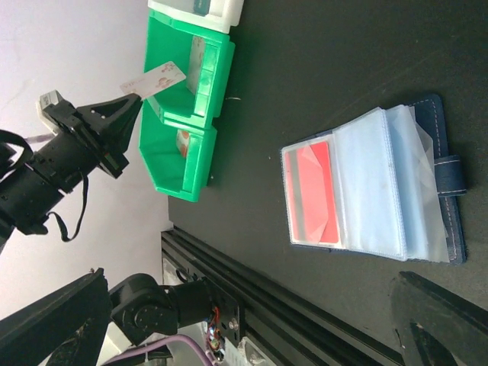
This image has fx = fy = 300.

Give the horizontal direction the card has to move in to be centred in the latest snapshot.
right

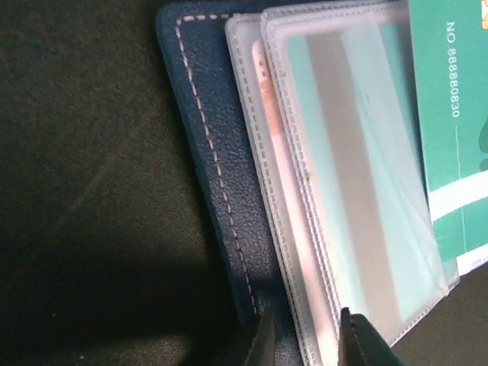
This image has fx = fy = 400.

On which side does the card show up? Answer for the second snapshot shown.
right

